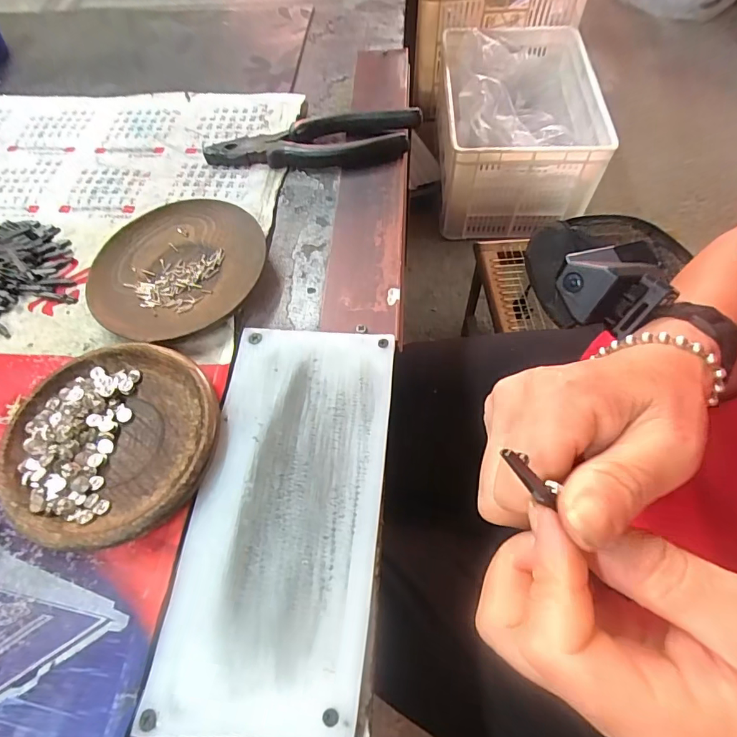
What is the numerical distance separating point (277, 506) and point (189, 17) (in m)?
0.549

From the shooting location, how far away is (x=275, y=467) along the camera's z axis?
0.238 meters

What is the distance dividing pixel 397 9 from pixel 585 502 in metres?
0.541

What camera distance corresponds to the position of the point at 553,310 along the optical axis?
2.233ft

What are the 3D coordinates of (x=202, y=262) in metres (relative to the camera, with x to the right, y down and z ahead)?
(-0.113, -0.072, 0.312)

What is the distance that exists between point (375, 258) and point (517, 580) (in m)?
0.219

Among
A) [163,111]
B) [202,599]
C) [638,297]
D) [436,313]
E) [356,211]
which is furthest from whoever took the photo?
[436,313]

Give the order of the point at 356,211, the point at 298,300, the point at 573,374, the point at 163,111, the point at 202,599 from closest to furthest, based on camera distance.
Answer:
the point at 573,374
the point at 202,599
the point at 298,300
the point at 356,211
the point at 163,111

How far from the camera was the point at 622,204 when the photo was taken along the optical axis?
1.223 m

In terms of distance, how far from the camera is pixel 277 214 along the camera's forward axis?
342mm

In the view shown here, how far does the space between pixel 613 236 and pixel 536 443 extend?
2.341 ft

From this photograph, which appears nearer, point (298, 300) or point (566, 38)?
point (298, 300)

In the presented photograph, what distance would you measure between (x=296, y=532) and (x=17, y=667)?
13.8 cm

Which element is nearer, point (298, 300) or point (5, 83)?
point (298, 300)

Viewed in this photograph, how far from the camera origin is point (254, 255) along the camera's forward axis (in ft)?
0.993

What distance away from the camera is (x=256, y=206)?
341 millimetres

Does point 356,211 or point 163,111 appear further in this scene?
point 163,111

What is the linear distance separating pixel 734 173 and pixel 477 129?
32.44 inches

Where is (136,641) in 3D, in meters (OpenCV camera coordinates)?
(-0.105, 0.124, 0.207)

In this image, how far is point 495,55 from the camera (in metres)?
1.085

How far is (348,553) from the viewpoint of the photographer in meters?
0.216

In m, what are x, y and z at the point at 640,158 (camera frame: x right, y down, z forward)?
(0.763, -0.588, 1.279)

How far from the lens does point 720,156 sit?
4.322ft
